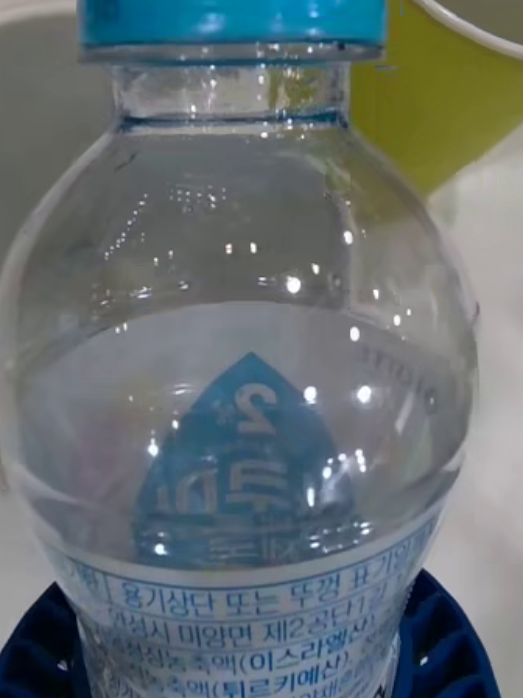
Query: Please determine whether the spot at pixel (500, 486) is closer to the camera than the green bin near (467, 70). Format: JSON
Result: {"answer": false}
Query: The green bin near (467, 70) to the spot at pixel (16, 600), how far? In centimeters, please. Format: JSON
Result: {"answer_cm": 42.0}
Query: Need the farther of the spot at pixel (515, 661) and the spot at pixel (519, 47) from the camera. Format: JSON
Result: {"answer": "spot at pixel (515, 661)"}
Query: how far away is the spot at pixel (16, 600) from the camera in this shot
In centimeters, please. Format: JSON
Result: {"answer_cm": 40.2}
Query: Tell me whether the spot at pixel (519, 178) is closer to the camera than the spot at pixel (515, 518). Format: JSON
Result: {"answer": false}
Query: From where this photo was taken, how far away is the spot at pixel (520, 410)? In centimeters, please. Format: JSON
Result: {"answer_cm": 51.2}
